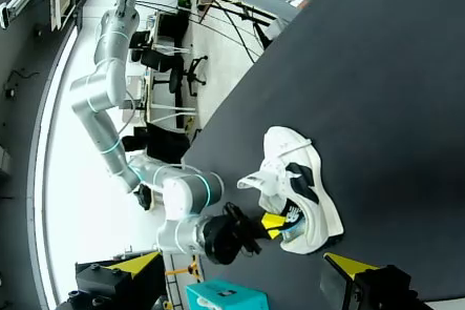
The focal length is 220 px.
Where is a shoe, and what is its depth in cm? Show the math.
Pixel: (289, 183)
Edges: (266, 209), (320, 170)
Size in the image = √((320 - 266)² + (209 - 170)²) = 67 px
True size ≈ 13.6 cm
Depth = focal length · true size / size in the image = 220 · 13.6 / 67 = 44.7 cm
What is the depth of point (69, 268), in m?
2.335
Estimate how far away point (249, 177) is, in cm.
40.6
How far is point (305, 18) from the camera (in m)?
0.432
